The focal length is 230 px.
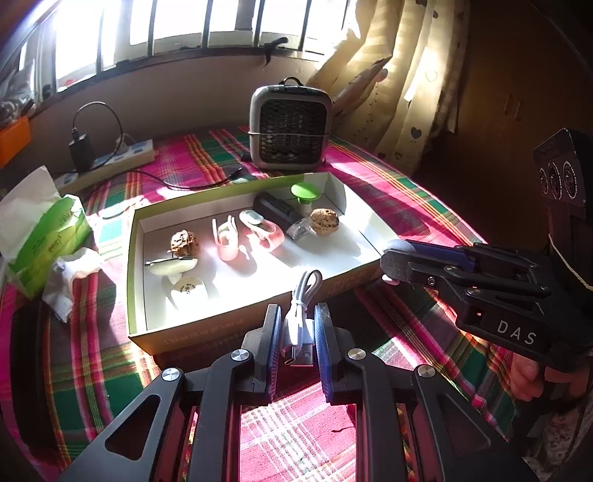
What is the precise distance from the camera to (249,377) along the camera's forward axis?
0.071m

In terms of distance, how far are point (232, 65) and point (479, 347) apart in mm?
716

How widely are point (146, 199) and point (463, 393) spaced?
423 millimetres

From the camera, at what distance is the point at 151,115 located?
39.8 cm

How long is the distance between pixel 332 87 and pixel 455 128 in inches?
23.90

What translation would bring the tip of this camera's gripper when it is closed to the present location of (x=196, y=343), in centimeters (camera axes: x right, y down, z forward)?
(-7.3, 3.2, 1.7)

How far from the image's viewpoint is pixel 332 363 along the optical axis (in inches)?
2.91

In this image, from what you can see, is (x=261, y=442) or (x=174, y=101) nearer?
(x=261, y=442)

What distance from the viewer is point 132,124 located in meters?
0.381

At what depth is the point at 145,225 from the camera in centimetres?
21.0

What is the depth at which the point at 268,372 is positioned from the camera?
72 mm

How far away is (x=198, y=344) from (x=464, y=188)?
1067 millimetres

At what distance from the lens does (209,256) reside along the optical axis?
0.207 metres

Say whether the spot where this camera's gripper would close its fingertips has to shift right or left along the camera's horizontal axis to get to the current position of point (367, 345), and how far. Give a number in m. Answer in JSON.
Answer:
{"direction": "right", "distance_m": 0.058}

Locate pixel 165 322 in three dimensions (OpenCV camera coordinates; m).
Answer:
(-0.104, 0.056, 0.155)

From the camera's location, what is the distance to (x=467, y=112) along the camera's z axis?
624 millimetres

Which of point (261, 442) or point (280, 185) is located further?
point (280, 185)

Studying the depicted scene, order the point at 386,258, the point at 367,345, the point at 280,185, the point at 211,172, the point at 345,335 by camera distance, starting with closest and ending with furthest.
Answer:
1. the point at 345,335
2. the point at 386,258
3. the point at 367,345
4. the point at 280,185
5. the point at 211,172

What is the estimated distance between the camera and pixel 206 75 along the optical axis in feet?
1.330

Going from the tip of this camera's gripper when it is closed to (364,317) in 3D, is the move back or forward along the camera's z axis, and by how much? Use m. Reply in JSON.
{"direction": "forward", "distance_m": 0.055}

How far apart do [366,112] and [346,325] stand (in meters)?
0.761

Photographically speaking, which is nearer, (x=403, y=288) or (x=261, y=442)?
(x=261, y=442)

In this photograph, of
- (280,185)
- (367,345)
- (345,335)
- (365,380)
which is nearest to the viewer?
(365,380)

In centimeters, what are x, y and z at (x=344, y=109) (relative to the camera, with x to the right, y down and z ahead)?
(13.1, -39.2, 52.7)

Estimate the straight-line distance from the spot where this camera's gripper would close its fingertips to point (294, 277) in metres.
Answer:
0.075

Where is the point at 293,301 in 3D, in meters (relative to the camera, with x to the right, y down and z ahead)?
(-0.002, 0.028, 0.127)

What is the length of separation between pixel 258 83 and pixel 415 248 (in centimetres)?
59.7
